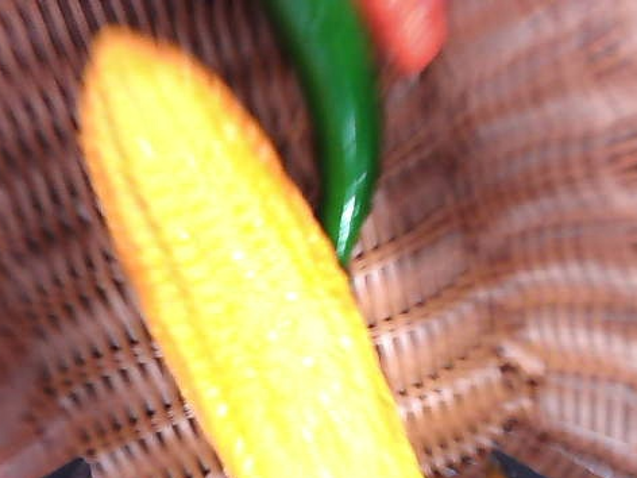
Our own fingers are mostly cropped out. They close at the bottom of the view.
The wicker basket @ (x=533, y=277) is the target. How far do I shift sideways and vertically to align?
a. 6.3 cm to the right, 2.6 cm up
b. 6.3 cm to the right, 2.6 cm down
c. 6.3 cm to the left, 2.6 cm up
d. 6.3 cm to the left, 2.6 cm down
a.
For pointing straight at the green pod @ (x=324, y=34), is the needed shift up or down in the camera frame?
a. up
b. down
a.
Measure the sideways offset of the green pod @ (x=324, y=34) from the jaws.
0.7 cm to the right.
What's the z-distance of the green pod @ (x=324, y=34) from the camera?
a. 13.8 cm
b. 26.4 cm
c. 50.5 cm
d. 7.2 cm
a.
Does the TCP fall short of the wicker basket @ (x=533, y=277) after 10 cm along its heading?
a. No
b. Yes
a.
